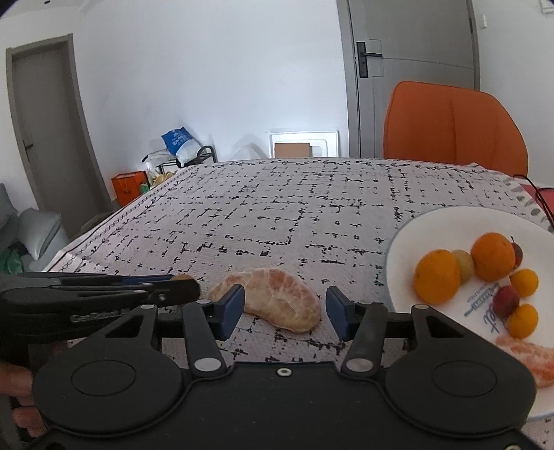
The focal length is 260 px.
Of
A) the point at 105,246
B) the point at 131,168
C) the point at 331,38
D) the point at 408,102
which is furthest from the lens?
the point at 131,168

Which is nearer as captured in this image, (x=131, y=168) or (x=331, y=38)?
(x=331, y=38)

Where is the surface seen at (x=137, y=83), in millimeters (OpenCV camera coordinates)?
(-1259, -1241, 1697)

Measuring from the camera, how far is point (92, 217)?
86.08 inches

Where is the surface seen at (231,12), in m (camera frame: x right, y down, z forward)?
(-0.362, -1.459, 1.261)

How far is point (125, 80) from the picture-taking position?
1.691m

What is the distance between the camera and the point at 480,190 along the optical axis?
0.978 feet

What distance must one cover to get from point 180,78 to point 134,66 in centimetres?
54.7

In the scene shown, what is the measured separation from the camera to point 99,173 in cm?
222.7

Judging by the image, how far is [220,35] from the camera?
1.377 m

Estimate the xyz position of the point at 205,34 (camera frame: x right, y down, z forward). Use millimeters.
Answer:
(-564, -1375, 1384)

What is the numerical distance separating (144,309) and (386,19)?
1732mm

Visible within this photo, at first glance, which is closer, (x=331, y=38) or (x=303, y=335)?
(x=303, y=335)

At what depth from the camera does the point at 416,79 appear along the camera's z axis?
122.0 cm

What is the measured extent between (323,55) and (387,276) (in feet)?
5.271

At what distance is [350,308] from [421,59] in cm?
167.3

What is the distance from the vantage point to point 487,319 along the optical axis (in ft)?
0.450

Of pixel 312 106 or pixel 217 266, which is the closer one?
pixel 217 266

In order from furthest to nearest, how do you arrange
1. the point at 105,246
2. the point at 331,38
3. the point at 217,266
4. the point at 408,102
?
the point at 331,38 → the point at 408,102 → the point at 105,246 → the point at 217,266

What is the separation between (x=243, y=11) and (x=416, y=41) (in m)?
1.115

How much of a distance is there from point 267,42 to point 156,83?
0.989 metres

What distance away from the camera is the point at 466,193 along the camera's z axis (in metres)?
0.298

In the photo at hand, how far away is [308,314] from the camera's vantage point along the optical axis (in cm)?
16.7
